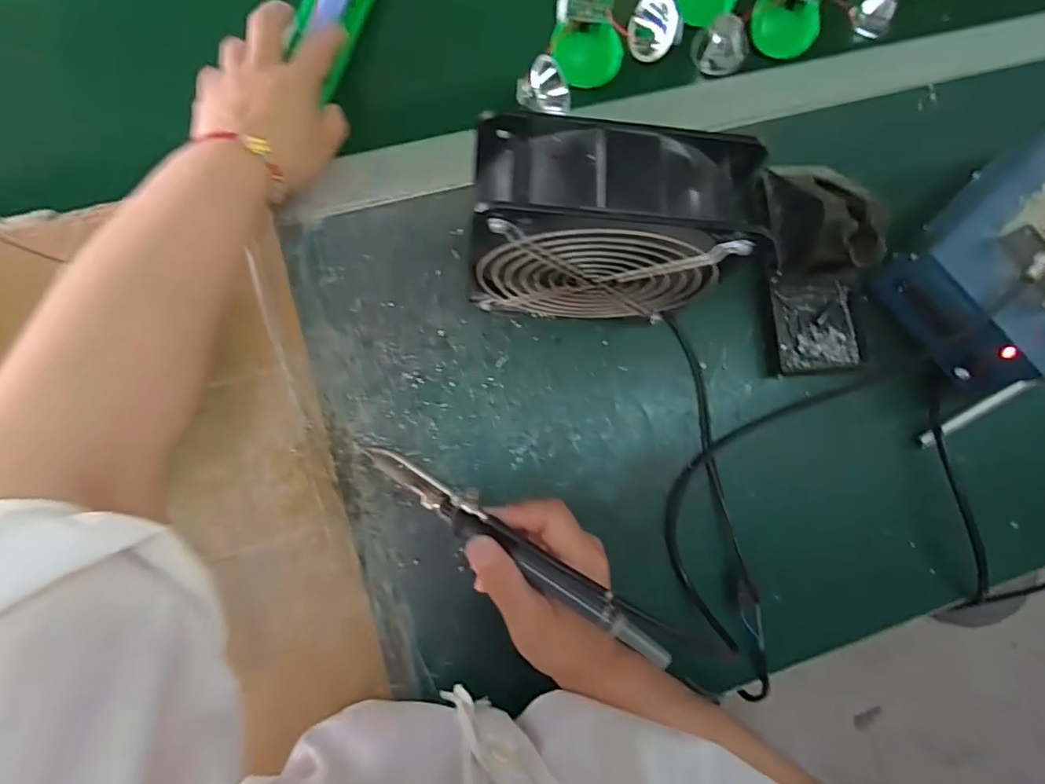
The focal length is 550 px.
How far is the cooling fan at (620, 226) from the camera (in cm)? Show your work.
Edges: (470, 236), (770, 236)
True size ~ 18.1 cm
Apparent size = 770 - 470 = 300 px
Distance from the camera = focal length * true size / apparent size = 550 * 18.1 / 300 = 33.2 cm
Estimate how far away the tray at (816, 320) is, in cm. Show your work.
Edges: (817, 277), (817, 373)
True size ~ 7.5 cm
Apparent size = 373 - 277 = 96 px
Distance from the camera = focal length * true size / apparent size = 550 * 7.5 / 96 = 43.0 cm
